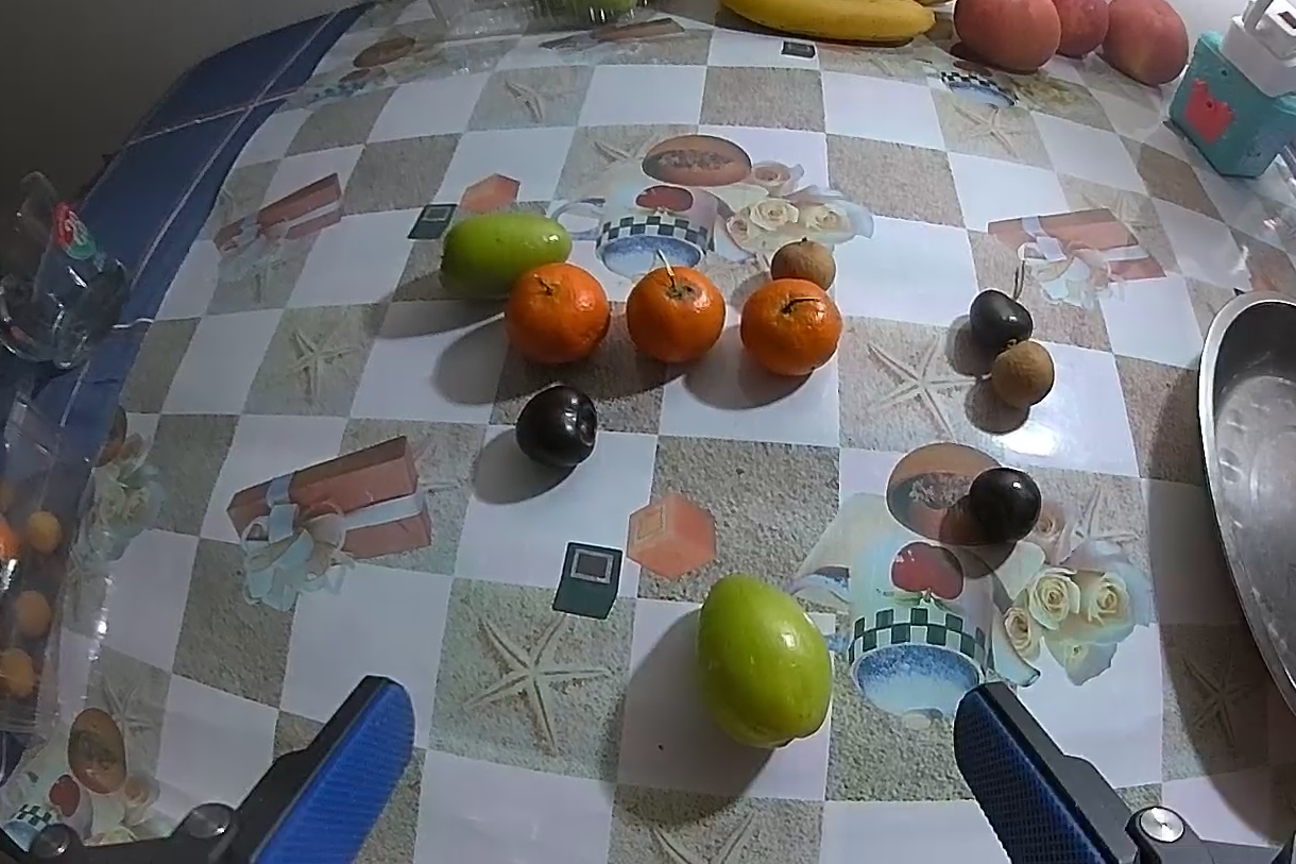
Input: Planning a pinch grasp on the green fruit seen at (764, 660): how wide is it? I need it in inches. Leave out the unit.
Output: 1.5
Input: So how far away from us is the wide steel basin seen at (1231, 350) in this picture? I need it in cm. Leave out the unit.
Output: 22.1
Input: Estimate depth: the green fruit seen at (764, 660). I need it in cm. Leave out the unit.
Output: 17.3
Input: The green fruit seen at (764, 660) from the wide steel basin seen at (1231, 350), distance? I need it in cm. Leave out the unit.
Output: 26.9
